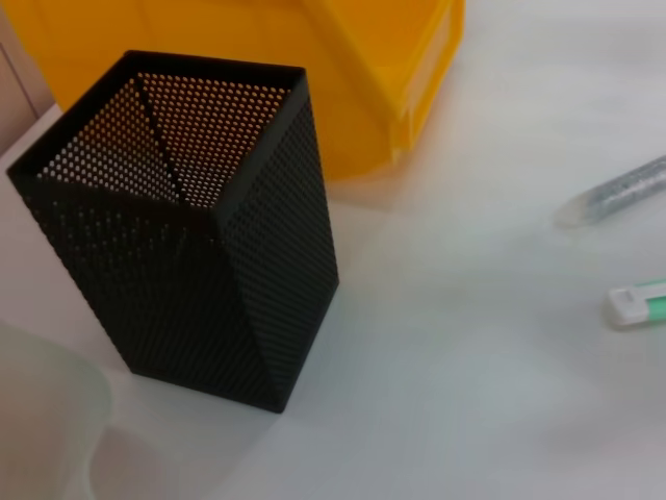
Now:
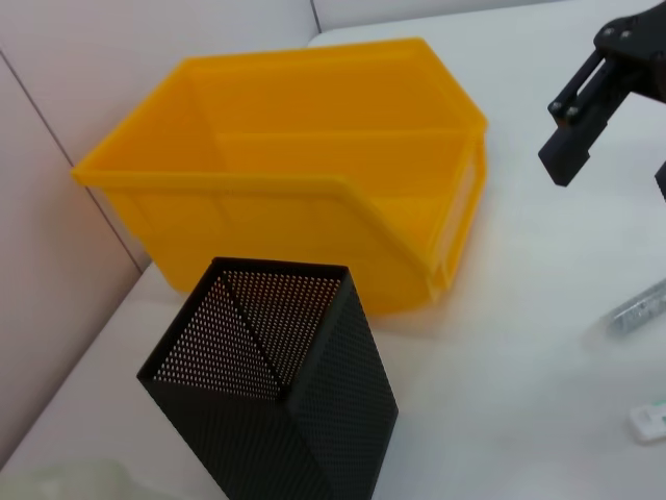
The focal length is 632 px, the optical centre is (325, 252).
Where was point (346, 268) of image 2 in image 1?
[302, 70]
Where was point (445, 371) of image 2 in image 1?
[397, 244]
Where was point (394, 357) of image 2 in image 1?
[339, 227]
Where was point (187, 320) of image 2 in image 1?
[85, 121]
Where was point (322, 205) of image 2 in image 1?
[273, 14]
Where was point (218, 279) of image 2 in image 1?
[130, 82]
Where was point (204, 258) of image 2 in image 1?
hidden
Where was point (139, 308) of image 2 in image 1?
hidden
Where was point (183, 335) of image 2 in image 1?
[77, 140]
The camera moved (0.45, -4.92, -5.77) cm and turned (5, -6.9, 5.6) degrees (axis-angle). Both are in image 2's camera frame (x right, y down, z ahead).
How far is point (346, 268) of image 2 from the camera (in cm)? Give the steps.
Match in image 1: (302, 70)
Lens distortion: small
Without the rotation = (302, 70) rotated by (-5, 6.9, -5.6) degrees = (363, 128)
Shift in y = 128 - 268 = -140 px
Pixels from centre = 128 - 252 = -124 px
Depth = (focal length * move down - pixels from centre * move ahead) / shift = (632 * (-4.92) - (-124) * (-5.77)) / (-140) = (-3109.44 - 715.48) / (-140) = -3824.92 / (-140) = 27.3 cm
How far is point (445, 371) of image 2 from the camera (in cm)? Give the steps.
Match in image 1: (397, 244)
Lens distortion: small
Without the rotation = (397, 244) rotated by (-5, 6.9, -5.6) degrees = (477, 289)
Shift in y = 289 - 371 = -82 px
Pixels from centre = 289 - 252 = 37 px
Depth = (focal length * move down - pixels from centre * move ahead) / shift = (632 * (-4.92) - 37 * (-5.77)) / (-82) = (-3109.44 - (-213.49)) / (-82) = -2895.95 / (-82) = 35.3 cm
